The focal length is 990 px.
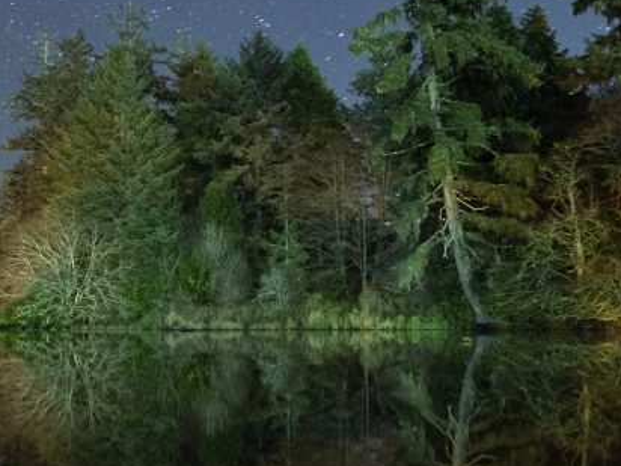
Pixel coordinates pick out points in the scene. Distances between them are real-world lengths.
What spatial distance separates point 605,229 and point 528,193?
286cm

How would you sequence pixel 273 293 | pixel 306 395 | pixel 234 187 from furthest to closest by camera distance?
pixel 234 187
pixel 273 293
pixel 306 395

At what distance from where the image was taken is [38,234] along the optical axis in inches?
1509

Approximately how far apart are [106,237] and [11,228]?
25.6 feet

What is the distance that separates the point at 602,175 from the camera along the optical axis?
105ft

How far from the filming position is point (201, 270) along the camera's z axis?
37.8 meters

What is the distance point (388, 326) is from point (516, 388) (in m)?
18.4

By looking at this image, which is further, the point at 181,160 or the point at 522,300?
the point at 181,160

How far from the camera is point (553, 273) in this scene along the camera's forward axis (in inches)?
1212

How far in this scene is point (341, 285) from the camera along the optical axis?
123ft

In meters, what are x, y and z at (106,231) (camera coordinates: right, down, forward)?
(-7.95, -0.07, 38.32)

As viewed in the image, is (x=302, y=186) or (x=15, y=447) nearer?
(x=15, y=447)

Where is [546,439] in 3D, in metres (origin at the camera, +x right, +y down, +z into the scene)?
(2.17, 1.89, 9.55)

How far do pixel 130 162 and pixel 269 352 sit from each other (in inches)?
706

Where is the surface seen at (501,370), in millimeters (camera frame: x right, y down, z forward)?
(3264, 2330, 17580)

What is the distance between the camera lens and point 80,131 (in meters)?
41.2

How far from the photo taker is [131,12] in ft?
156

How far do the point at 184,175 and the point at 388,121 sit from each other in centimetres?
1277

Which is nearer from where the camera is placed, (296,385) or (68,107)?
(296,385)

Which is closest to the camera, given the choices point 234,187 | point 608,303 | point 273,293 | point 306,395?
point 306,395

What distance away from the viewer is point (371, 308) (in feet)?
110

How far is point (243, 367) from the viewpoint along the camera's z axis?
63.4 ft

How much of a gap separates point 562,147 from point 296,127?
55.2 feet
